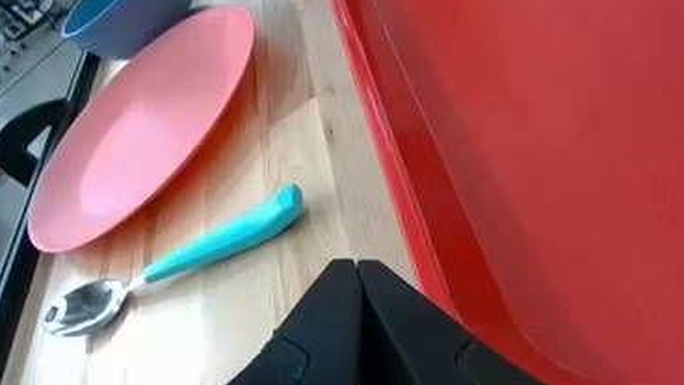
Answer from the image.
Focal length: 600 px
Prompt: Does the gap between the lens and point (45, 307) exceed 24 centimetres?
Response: Yes

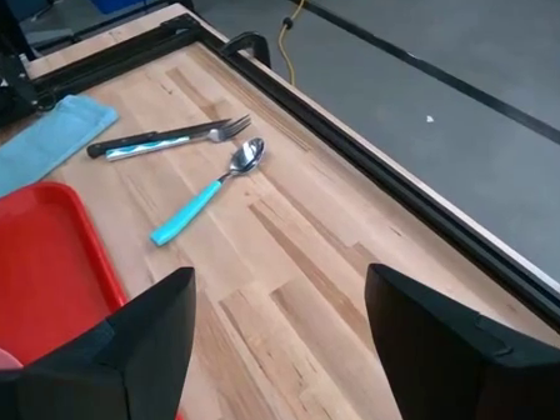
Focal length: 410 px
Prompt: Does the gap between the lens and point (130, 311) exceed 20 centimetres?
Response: No

